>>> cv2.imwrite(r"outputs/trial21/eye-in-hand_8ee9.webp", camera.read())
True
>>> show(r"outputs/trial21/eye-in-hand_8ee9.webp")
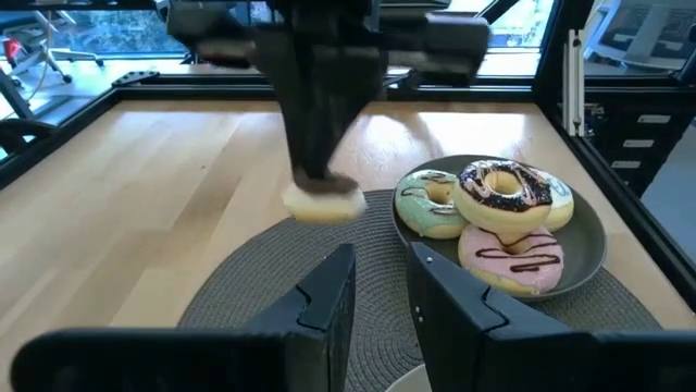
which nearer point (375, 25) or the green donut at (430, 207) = point (375, 25)
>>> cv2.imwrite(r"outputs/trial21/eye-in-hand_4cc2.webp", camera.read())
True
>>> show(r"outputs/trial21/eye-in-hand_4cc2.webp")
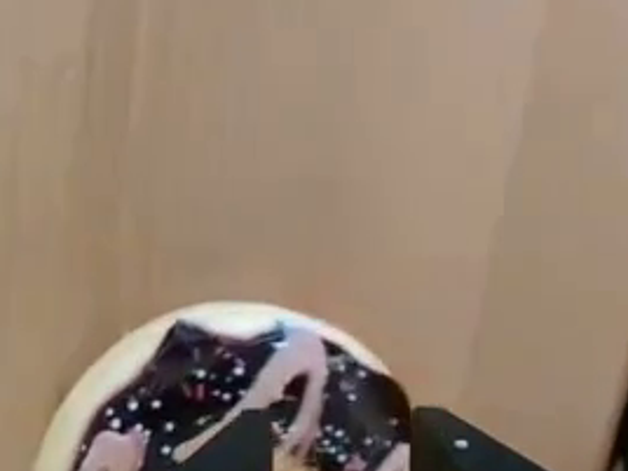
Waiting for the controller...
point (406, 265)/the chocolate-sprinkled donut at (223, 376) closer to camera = chocolate-sprinkled donut at (223, 376)
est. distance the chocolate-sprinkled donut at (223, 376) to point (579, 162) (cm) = 10.6
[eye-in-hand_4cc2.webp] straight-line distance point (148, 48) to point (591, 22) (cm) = 10.5
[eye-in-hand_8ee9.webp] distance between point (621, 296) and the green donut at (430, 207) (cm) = 17.6
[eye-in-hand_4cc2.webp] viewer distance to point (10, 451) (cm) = 16.0
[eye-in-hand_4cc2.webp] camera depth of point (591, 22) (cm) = 19.0
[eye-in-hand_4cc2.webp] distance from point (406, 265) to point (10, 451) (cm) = 10.1
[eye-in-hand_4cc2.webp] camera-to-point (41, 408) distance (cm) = 16.1
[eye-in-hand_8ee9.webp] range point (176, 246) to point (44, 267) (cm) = 12.0
